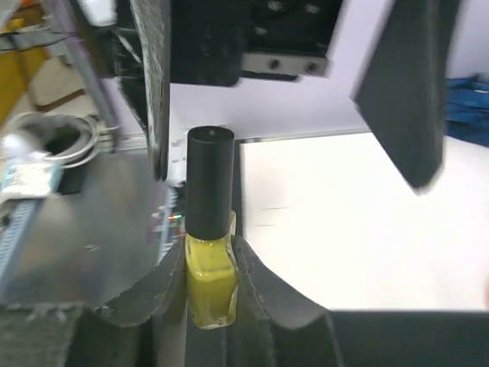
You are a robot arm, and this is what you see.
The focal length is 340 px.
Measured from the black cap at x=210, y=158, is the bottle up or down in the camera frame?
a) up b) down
b
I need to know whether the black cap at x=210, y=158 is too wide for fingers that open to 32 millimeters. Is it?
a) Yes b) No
b
